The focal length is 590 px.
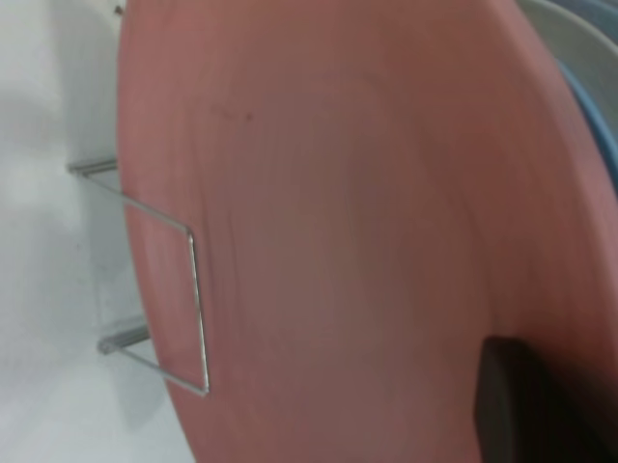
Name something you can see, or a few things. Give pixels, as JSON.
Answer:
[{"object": "plate", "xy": [339, 232]}]

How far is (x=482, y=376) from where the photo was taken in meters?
0.123

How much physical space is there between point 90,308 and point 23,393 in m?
0.046

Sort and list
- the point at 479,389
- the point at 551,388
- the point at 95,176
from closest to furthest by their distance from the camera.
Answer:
the point at 551,388
the point at 479,389
the point at 95,176

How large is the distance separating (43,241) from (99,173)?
0.039m

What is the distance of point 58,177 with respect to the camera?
26.1cm

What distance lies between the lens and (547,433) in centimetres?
8.9

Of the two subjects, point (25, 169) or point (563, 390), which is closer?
point (563, 390)

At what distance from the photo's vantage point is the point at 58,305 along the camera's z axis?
26.8 centimetres

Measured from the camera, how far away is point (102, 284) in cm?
27.9

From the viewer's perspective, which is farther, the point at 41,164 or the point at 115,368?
the point at 115,368

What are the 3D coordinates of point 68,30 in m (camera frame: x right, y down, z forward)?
(-0.101, -0.089, 0.255)

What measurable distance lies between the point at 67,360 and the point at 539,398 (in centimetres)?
23.2

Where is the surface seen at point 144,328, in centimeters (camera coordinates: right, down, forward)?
(-7.9, 4.6, 29.4)

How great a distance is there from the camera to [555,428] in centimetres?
9.0

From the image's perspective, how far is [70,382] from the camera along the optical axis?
0.906 feet

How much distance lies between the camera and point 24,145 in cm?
25.1

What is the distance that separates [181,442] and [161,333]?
84 mm
